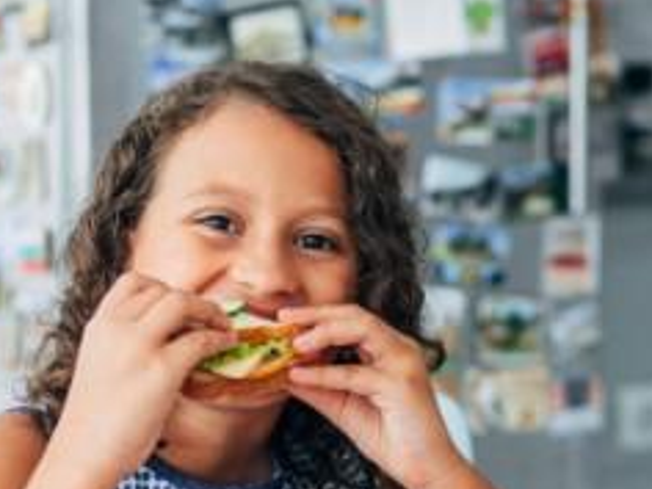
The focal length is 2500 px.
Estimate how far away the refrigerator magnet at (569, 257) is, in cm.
301.8
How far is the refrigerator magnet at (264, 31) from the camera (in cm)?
276.4
